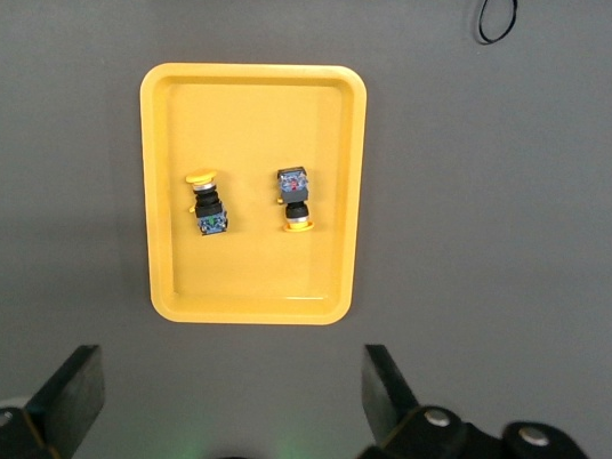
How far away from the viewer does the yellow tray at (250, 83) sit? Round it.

About 54cm.

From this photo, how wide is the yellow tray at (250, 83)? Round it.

About 27cm.

